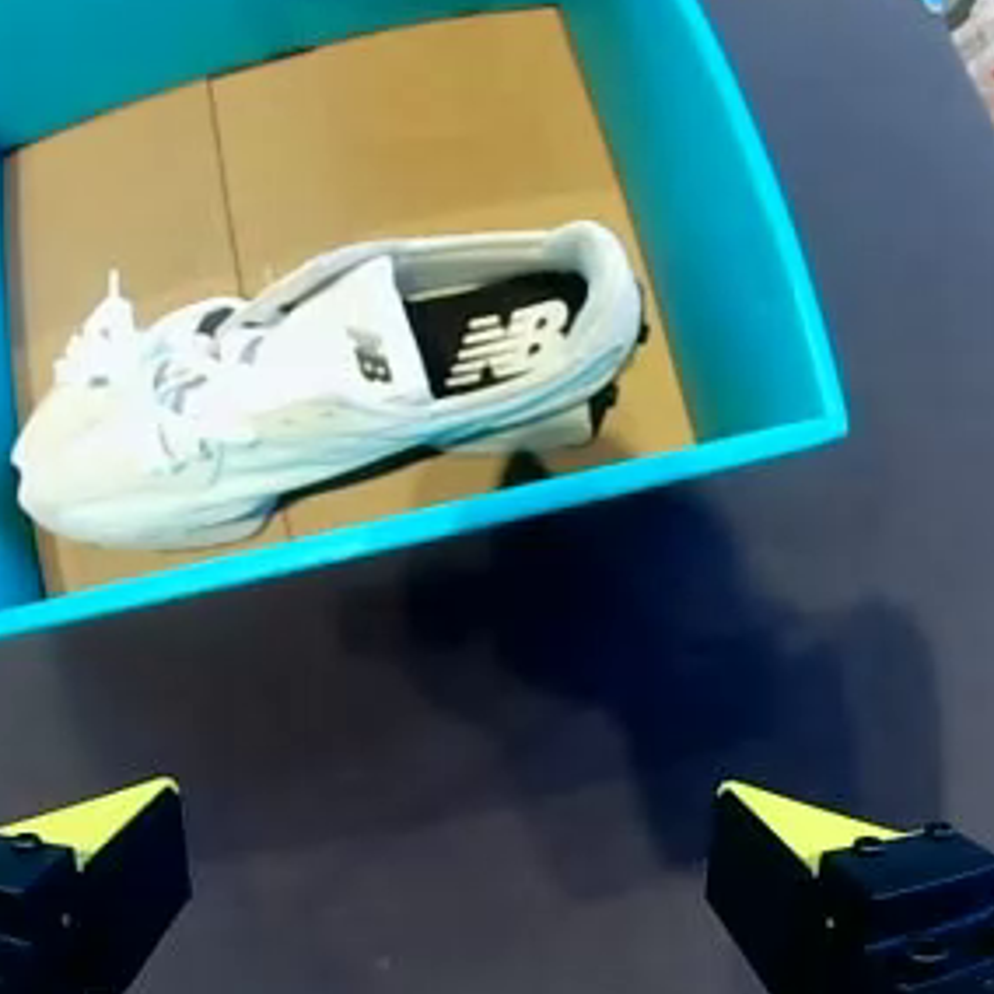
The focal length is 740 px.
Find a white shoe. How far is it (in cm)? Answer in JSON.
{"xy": [316, 386], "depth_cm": 25.2}
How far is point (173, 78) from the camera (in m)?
0.349
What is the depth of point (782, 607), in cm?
36.3
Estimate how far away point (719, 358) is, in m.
0.304
